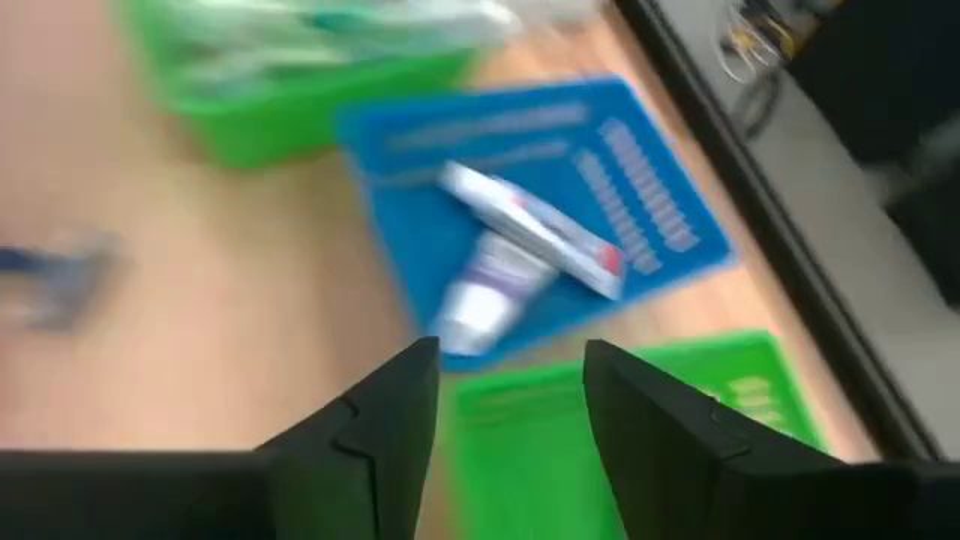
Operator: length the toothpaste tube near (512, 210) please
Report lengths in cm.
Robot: 11.1 centimetres
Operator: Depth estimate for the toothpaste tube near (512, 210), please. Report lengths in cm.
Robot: 24.1 centimetres
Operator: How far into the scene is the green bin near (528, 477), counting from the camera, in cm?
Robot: 20.7 centimetres
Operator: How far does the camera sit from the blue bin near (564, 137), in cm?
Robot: 26.7 centimetres
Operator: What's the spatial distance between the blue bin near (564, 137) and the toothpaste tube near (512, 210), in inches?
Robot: 2.3 inches
